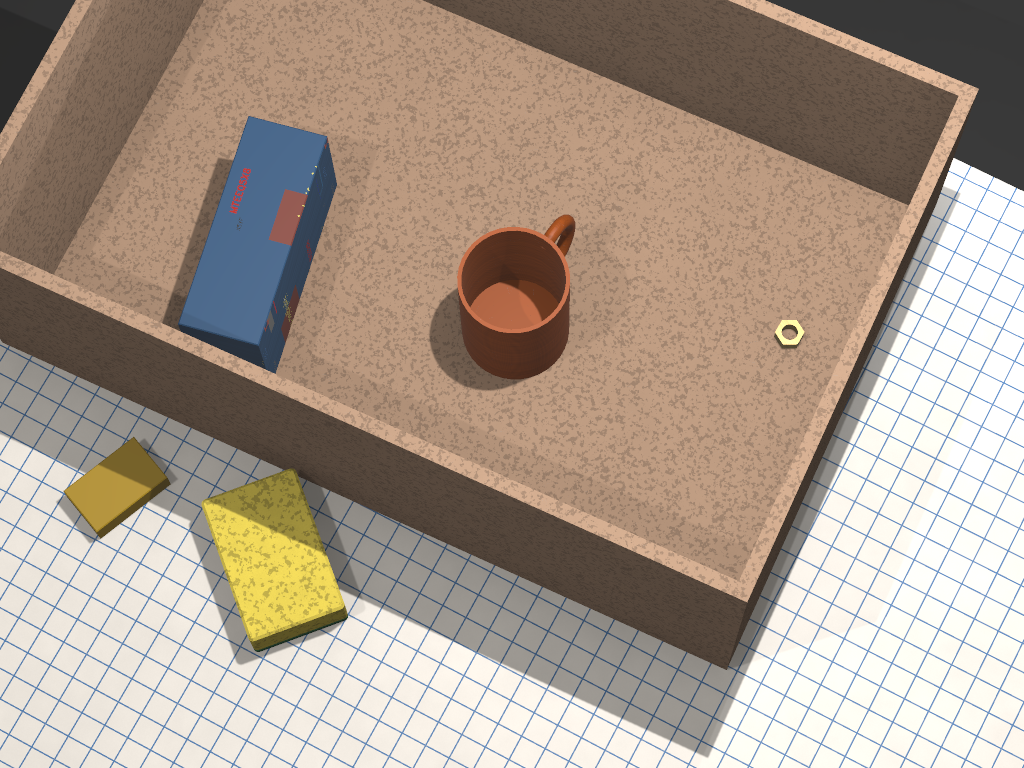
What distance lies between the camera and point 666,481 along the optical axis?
2026 mm

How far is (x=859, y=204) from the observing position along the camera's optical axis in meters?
2.090

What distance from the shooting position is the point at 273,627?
1959 mm

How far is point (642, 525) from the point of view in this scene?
6.614 ft

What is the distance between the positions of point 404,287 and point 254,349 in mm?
154

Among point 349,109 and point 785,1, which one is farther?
point 785,1

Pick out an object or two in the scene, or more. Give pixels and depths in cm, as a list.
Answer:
- nut [792,326]: 205.4 cm

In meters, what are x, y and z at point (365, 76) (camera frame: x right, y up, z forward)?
(-0.114, 0.240, 2.128)

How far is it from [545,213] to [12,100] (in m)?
0.941

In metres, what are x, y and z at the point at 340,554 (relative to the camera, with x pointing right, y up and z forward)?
(-0.127, -0.126, 2.016)

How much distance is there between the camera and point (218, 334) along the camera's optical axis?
196.3 cm

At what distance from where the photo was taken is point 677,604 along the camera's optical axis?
1.867 m

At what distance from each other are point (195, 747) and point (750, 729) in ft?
1.319

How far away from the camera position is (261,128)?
201.0 centimetres

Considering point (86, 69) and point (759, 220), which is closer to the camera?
point (86, 69)

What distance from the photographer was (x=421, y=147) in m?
2.109

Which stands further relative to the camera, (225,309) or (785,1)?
(785,1)

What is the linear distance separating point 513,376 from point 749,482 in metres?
0.193
